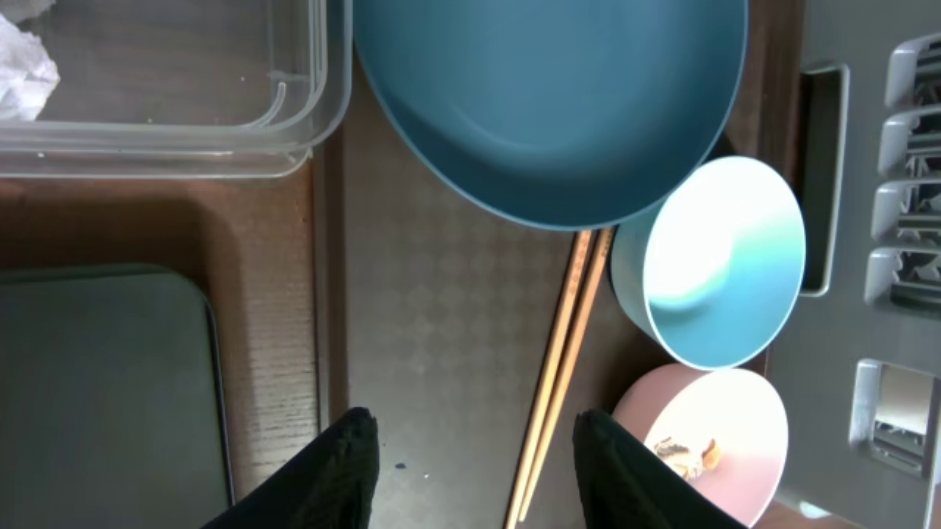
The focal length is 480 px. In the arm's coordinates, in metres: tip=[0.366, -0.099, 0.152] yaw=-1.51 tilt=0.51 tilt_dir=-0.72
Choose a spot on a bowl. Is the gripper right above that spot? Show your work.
Bowl: at (707, 396)
Where the gripper would land: (357, 301)
Error right in the picture: about 0.217 m
Error up in the picture: about -0.071 m
Picture right, in the arm's axes = (cos(yaw), sin(yaw)) = (cos(-1.51), sin(-1.51)) = (0.061, -0.998)
Picture up, in the arm's axes = (-sin(yaw), cos(yaw)) = (0.998, 0.061)
Move = error right * picture right + error up * picture up = 0.217 * (0.061, -0.998) + (-0.071) * (0.998, 0.061) = (-0.058, -0.221) m
Goal = tip + move = (0.366, -0.099) + (-0.058, -0.221) = (0.308, -0.320) m
Distance to move = sqrt((-0.058)^2 + (-0.221)^2) = 0.228 m
Lined up (within 0.02 m)? 0.228 >= 0.02, so no
